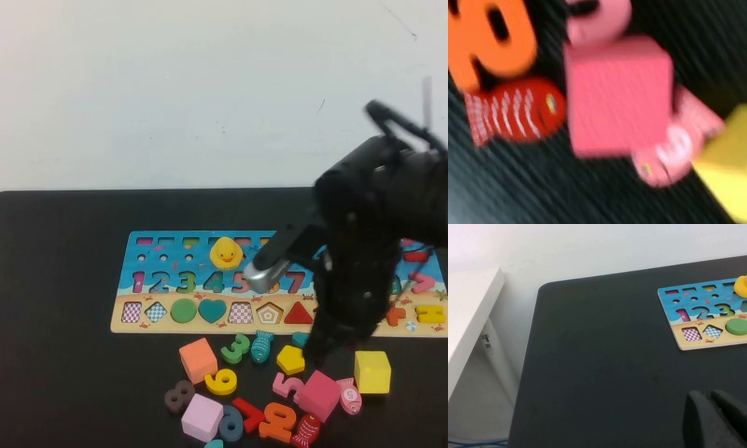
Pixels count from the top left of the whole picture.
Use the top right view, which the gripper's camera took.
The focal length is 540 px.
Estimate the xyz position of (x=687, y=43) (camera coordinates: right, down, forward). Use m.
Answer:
(0.036, -0.028, 0.228)

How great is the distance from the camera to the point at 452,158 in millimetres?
220

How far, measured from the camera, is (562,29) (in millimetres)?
217

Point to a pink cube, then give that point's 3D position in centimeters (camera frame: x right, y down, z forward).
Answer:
(619, 97), at (0.8, -0.6, 20.4)

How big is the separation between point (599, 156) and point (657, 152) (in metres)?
0.03

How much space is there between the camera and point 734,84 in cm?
23.7

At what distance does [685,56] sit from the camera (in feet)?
0.76

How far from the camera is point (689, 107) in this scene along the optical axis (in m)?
0.22

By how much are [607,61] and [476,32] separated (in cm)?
5.0

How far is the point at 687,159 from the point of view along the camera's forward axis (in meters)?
0.23

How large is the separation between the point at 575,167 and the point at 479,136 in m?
0.04

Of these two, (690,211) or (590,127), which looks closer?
(590,127)

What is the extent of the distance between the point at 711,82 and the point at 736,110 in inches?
0.69

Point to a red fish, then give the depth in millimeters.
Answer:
(517, 112), 213 millimeters

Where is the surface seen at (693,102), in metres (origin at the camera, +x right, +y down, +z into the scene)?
(0.039, -0.004, 0.225)

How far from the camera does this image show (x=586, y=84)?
200 mm

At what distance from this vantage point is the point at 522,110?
0.700 ft
